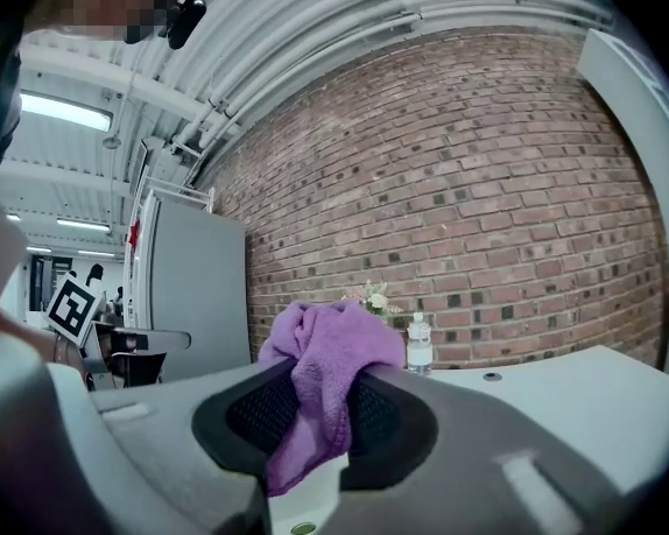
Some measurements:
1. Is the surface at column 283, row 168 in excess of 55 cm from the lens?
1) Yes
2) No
1
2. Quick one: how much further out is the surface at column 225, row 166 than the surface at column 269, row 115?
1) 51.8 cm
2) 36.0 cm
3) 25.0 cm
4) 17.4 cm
3
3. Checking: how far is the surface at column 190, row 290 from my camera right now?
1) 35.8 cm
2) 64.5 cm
2
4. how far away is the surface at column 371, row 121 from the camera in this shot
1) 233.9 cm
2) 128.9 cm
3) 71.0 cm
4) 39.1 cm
3
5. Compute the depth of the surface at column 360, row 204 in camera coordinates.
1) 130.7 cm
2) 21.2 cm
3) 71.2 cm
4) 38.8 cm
3
